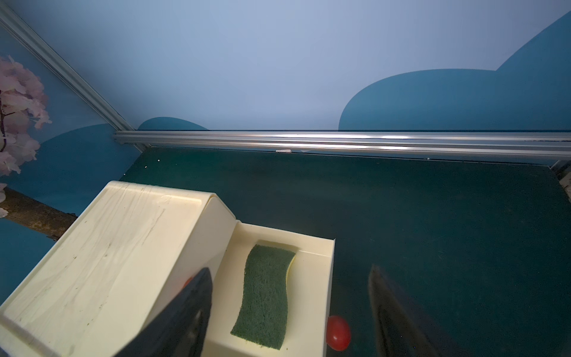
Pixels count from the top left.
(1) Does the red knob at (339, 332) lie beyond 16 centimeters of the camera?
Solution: yes
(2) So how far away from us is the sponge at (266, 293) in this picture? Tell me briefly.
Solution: Its depth is about 28.0 centimeters.
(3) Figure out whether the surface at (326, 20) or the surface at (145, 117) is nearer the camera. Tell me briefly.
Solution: The surface at (326, 20).
